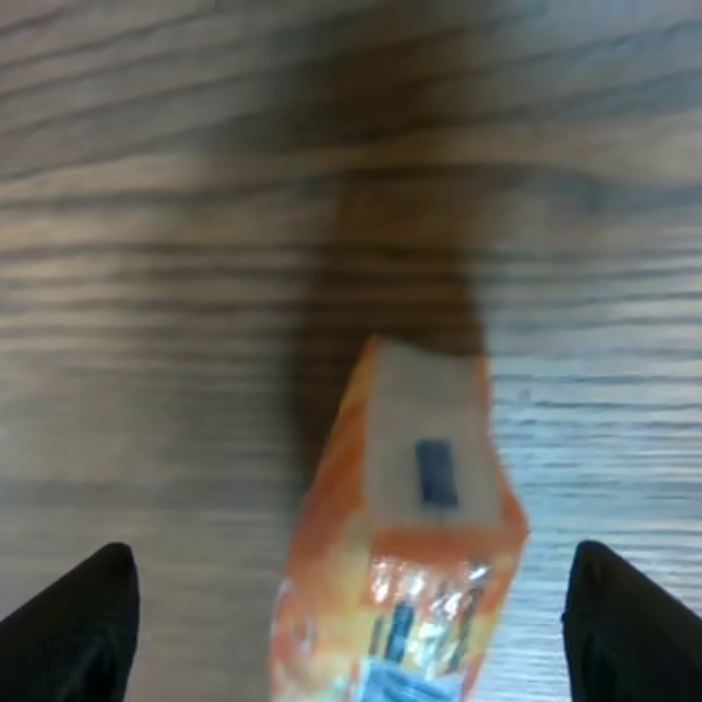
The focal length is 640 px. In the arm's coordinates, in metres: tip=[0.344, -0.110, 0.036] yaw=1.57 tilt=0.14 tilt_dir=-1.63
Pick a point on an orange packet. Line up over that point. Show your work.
Orange packet: at (410, 529)
Going straight down, the gripper lands at: (334, 576)
Error right in the picture ≈ 0.010 m
Error up in the picture ≈ 0.009 m
Picture right, in the arm's axes = (cos(yaw), sin(yaw)) = (cos(1.57), sin(1.57)) = (0.001, 1.000)
Picture up, in the arm's axes = (-sin(yaw), cos(yaw)) = (-1.000, 0.001)
Move = error right × picture right + error up × picture up = 0.010 × (0.001, 1.000) + 0.009 × (-1.000, 0.001) = (-0.009, 0.010) m
New position = tip + move = (0.344, -0.110) + (-0.009, 0.010) = (0.335, -0.100) m
Length of the move = √((-0.009)² + 0.010²) = 0.013 m
Already lined up (within 0.02 m)? 0.013 < 0.02, so yes
